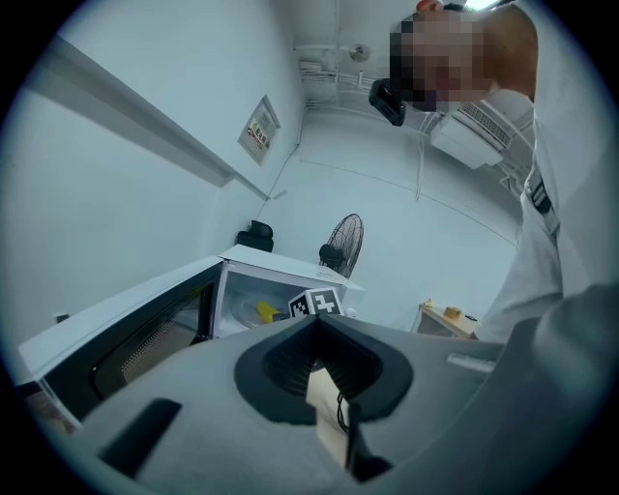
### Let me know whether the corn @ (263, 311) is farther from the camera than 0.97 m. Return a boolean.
false

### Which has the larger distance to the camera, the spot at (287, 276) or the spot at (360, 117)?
The farther one is the spot at (360, 117).

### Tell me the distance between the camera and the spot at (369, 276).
I'd say 1.66 m.

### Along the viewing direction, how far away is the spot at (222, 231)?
Approximately 1.19 m.

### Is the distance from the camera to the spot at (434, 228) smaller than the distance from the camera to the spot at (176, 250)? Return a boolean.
false

